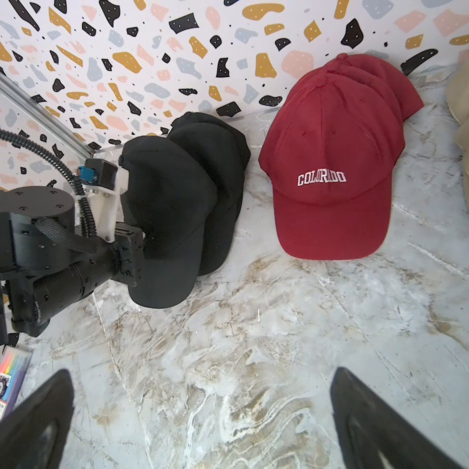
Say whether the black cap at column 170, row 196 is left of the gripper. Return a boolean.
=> true
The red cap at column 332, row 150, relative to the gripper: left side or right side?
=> It's right for the red cap at column 332, row 150.
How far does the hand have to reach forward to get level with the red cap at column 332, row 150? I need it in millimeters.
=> Approx. 312 mm.
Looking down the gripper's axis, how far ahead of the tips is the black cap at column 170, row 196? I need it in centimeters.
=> About 33.4 cm, forward only.
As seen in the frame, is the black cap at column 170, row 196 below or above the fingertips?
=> The black cap at column 170, row 196 appears above the fingertips in the frame.
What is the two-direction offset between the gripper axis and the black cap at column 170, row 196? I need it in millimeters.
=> Move 54 mm left and 49 mm down.
